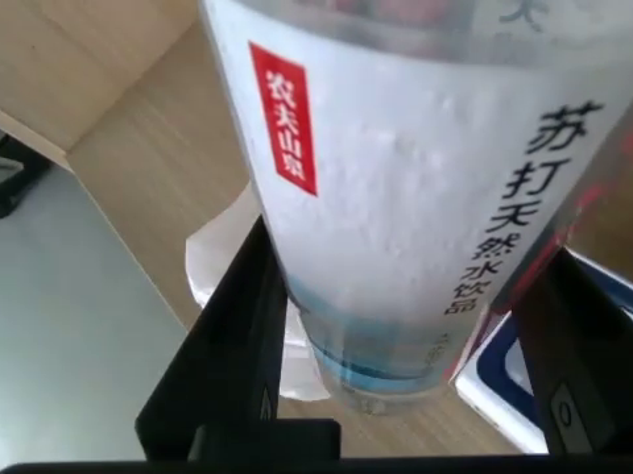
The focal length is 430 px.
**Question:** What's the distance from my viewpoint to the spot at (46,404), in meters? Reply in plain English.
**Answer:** The depth of the spot at (46,404) is 1.476 m.

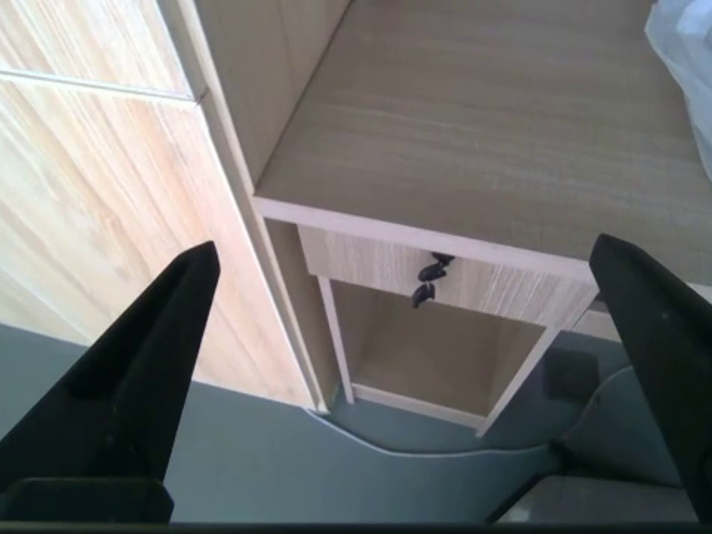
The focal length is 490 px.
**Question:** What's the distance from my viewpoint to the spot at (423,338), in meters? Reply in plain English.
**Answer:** The depth of the spot at (423,338) is 1.017 m.

